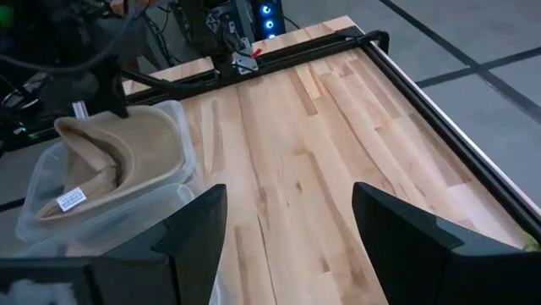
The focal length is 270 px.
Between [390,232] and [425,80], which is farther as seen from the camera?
[425,80]

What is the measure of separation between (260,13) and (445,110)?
1.47m

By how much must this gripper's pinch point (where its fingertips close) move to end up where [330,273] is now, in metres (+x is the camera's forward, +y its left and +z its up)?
(0.284, -0.077, -0.155)

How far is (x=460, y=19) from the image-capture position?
7.239 feet

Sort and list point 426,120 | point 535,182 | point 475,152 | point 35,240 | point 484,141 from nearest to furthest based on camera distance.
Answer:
point 35,240
point 475,152
point 426,120
point 535,182
point 484,141

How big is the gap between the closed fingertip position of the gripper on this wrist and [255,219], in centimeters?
37.7

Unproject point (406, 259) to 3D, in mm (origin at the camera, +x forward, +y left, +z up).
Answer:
(78, -39, -31)

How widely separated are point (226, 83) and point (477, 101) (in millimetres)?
1622

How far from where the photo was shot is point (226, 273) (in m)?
0.42

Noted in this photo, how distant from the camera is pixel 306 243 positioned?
42.8cm

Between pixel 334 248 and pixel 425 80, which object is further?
pixel 425 80

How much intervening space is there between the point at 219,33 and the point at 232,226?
429 mm

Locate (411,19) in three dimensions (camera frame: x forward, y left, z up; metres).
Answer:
(2.340, -1.223, 1.129)

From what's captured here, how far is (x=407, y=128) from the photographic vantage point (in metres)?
0.53

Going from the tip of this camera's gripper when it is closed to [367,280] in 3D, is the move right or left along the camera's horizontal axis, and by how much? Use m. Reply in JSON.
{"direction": "right", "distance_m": 0.125}

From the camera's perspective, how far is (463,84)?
1733 mm

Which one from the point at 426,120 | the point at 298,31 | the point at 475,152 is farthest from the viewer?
the point at 298,31

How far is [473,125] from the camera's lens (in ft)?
4.95

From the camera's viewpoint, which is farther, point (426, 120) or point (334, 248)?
point (426, 120)

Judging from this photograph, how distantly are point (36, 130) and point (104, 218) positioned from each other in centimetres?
62.0

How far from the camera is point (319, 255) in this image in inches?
16.24

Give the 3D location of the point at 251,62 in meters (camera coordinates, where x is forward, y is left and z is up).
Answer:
(0.745, 0.047, 0.242)

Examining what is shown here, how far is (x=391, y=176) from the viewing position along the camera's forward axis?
1.546 feet

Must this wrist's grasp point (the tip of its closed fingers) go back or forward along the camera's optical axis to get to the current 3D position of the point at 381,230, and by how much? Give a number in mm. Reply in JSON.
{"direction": "back", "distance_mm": 19}

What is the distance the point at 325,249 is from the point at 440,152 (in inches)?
10.67

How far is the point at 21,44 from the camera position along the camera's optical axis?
288mm

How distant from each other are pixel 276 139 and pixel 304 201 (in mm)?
160
